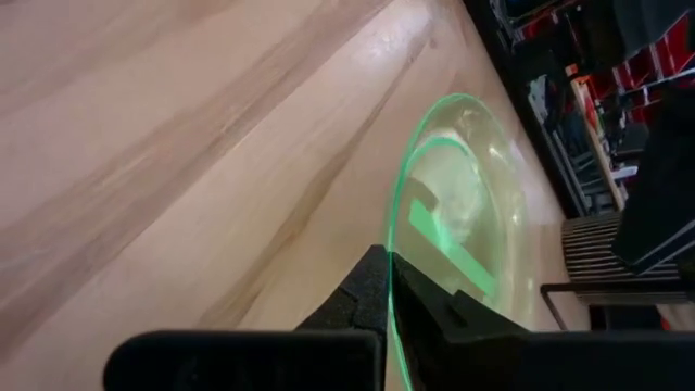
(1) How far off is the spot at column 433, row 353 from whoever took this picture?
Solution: Roughly 2.5 in.
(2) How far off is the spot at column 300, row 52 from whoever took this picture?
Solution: Roughly 7.5 in.
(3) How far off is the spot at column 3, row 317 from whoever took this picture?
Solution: Roughly 3.4 in.
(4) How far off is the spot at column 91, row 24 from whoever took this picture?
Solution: Roughly 4.6 in.
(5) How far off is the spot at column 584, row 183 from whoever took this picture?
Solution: Roughly 23.8 in.
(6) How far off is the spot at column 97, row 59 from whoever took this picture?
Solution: Roughly 4.5 in.
